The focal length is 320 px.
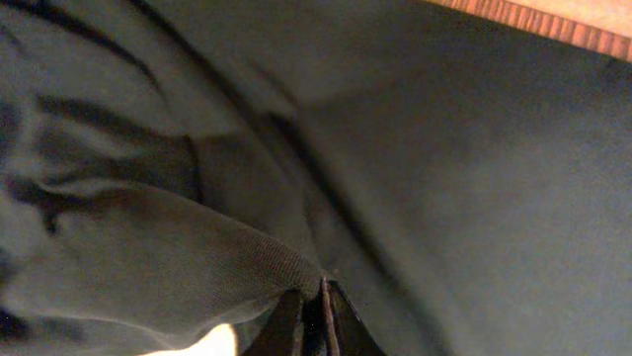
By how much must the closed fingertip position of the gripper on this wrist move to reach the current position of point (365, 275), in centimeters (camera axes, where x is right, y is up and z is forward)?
(3.1, -2.3, 9.2)

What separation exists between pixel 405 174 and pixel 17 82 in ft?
0.824

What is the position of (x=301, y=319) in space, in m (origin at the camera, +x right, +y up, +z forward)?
(-0.003, -0.032, 0.071)

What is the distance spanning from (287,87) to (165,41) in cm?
8.6

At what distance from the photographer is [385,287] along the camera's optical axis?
0.185m

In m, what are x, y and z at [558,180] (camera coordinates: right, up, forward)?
(0.146, -0.002, 0.188)

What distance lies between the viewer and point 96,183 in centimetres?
18.7

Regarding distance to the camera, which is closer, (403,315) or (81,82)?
(403,315)

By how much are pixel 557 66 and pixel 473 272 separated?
0.448 ft

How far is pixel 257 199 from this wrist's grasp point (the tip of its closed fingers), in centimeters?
10.6

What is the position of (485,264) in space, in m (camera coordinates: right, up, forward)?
(0.100, -0.051, 0.185)

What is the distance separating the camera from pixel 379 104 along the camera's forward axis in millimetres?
199

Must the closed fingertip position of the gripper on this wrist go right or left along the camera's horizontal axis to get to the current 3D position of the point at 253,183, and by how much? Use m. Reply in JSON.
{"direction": "left", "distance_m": 0.036}

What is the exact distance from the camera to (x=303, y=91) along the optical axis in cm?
20.2

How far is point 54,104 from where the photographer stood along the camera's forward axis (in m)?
0.200

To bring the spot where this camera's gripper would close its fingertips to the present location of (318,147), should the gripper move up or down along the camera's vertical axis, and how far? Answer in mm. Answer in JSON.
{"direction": "up", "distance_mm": 53}

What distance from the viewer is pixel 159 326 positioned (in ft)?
0.486

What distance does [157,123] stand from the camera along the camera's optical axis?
0.200 metres

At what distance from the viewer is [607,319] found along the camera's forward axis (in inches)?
7.02

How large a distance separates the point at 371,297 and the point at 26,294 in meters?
0.185

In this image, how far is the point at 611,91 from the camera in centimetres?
19.3

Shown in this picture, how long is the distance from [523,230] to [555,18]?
0.135 metres

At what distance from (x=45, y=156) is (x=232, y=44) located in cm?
13.2
